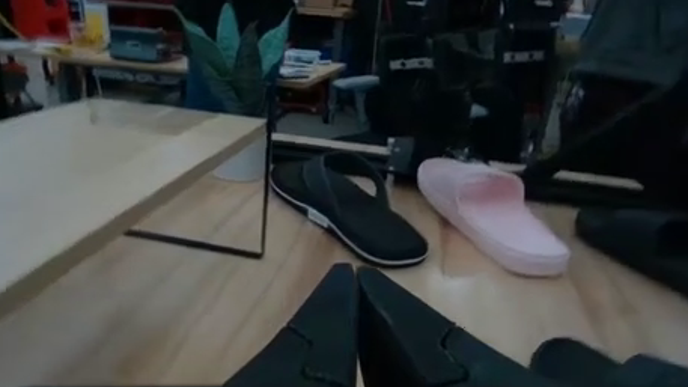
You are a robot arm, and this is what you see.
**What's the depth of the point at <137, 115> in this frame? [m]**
roughly 0.442 m

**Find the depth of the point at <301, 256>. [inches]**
roughly 20.6 in

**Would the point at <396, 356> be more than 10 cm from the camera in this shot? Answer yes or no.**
no

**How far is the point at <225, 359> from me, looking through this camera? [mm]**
roughly 361 mm

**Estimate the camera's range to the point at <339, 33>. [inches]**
roughly 177.7 in

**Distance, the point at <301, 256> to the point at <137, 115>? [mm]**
roughly 219 mm

